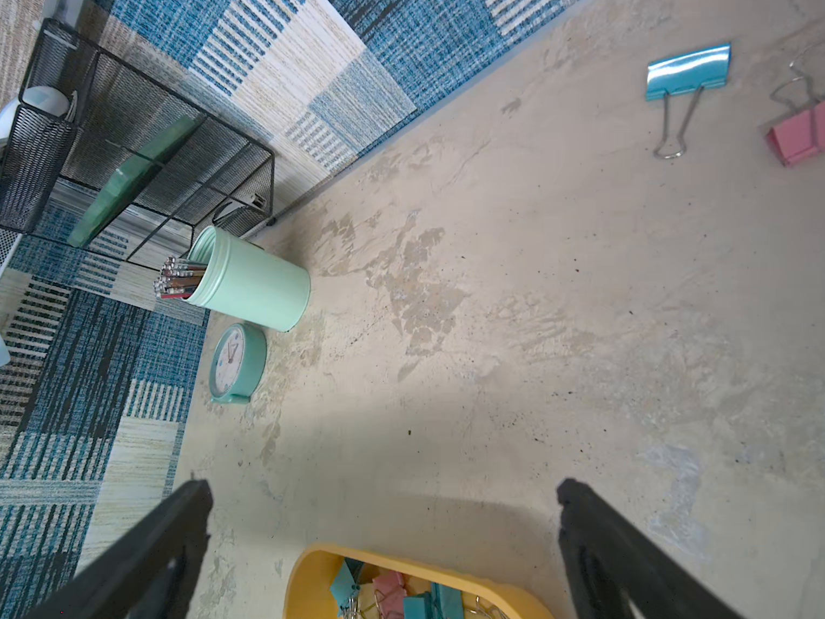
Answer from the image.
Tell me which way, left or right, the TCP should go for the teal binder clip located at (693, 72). right
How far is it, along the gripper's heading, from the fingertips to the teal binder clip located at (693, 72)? 27.0 centimeters
